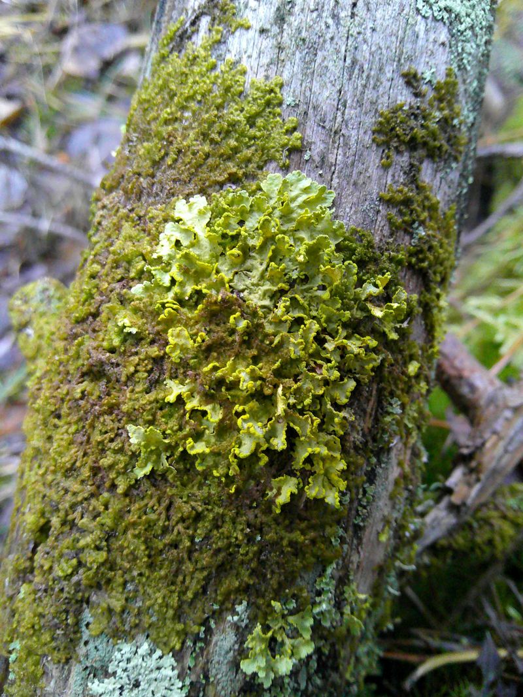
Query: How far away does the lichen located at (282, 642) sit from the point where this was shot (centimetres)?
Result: 9 cm
